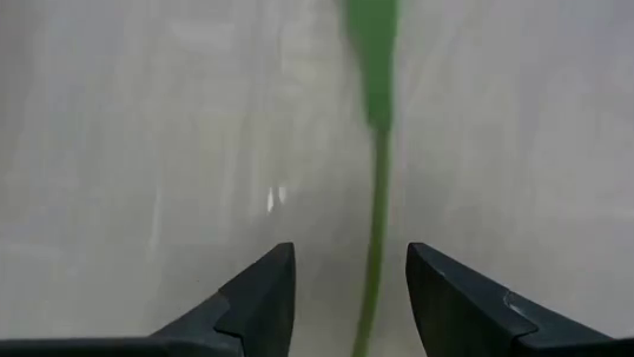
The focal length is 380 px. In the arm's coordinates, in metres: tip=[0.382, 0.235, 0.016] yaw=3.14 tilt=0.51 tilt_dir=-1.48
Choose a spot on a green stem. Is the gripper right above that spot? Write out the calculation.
Green stem: pixel (377, 204)
Going straight down, the gripper lands at: (350, 261)
Offset right in the image ≈ 0.009 m
Offset up in the image ≈ 0.018 m
Image right, in the arm's axes = (cos(yaw), sin(yaw)) = (cos(3.14), sin(3.14)) = (-1.000, 0.002)
Image up, in the arm's axes = (-sin(yaw), cos(yaw)) = (-0.002, -1.000)
Move = offset right * image right + offset up * image up = 0.009 * (-1.000, 0.002) + 0.018 * (-0.002, -1.000) = (-0.009, -0.018) m
New position = tip + move = (0.382, 0.235) + (-0.009, -0.018) = (0.373, 0.217) m
Length of the move = sqrt((-0.009)^2 + (-0.018)^2) = 0.02012 m
Lined up (within 0.02 m)? 0.02012 >= 0.02, so no
